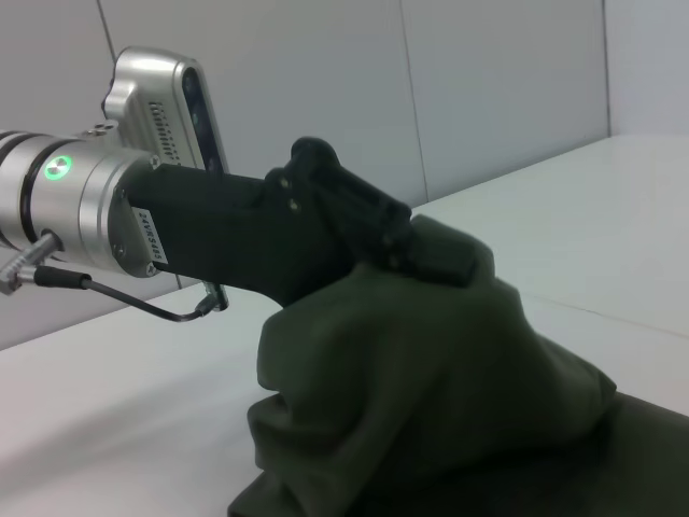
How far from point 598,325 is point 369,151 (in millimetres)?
482

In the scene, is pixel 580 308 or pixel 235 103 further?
pixel 235 103

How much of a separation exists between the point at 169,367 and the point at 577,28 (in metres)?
0.838

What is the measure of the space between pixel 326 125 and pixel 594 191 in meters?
0.355

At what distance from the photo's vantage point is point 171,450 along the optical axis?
0.443 meters

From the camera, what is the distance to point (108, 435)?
480 mm

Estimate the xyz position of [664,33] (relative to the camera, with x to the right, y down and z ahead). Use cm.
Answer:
(47.1, -34.1, 99.0)

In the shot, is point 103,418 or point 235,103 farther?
point 235,103

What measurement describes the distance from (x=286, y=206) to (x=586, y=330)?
11.31 inches

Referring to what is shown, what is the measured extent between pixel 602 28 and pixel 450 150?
35.1 cm

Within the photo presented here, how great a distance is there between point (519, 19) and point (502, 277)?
0.533 m

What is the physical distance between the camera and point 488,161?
101.3 cm

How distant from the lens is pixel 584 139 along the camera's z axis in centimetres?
110.6

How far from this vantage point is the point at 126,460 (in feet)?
1.450

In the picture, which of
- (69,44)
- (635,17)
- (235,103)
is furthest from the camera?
(635,17)

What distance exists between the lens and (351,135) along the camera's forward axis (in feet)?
2.881

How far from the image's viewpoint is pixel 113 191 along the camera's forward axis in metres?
0.330

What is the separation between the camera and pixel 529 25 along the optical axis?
0.997 m

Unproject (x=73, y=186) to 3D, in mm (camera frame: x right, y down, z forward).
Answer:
(-142, -38, 336)

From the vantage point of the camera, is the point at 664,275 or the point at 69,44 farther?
the point at 69,44

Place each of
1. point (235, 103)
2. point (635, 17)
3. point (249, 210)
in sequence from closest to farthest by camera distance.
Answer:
1. point (249, 210)
2. point (235, 103)
3. point (635, 17)

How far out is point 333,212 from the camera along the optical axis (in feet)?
0.967

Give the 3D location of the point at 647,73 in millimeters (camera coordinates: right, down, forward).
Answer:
(466, -294, 1036)
